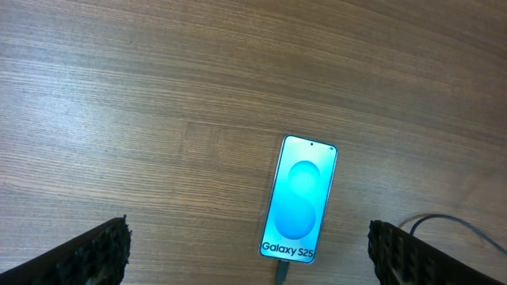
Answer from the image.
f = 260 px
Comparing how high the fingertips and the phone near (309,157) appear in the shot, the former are lower.
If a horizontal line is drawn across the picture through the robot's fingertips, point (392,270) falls below it.
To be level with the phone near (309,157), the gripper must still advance 201 mm.
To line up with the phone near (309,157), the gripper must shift right.
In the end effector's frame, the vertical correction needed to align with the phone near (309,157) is 79 mm down.
